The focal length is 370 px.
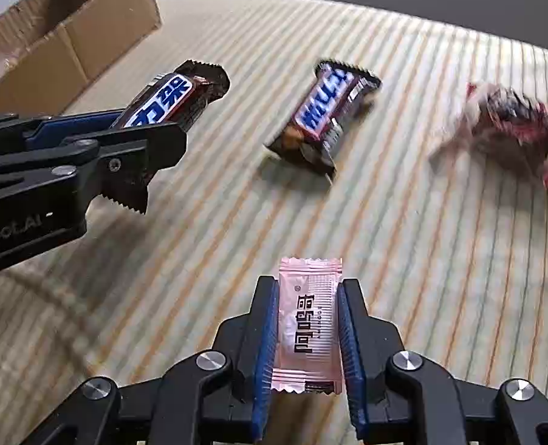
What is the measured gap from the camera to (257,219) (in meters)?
0.178

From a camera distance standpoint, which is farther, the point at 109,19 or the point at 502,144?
the point at 109,19

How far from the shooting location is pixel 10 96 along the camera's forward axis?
7.60 inches

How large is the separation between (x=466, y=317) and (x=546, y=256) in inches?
2.10

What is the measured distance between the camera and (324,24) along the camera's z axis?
259 millimetres

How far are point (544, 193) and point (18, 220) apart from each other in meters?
0.221

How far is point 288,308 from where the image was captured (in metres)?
0.123

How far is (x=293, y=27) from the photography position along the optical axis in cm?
26.1

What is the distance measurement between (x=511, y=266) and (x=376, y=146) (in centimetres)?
9.4

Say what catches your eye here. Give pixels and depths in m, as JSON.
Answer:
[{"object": "small pink sachet", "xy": [308, 328], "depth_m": 0.118}, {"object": "red-ended bag", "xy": [514, 133], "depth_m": 0.151}, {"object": "open cardboard box", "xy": [82, 18], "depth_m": 0.218}]

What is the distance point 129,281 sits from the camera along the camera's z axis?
16.6 centimetres

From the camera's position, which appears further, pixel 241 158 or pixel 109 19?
pixel 109 19

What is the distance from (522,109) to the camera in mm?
147

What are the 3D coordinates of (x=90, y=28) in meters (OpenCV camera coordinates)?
(-0.142, -0.142, 0.231)

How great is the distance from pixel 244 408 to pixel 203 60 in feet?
0.799

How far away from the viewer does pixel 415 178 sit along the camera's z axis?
0.584ft

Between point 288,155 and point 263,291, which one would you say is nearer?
point 263,291

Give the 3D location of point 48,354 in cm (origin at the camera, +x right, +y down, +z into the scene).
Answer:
(-11.0, 6.5, 14.9)
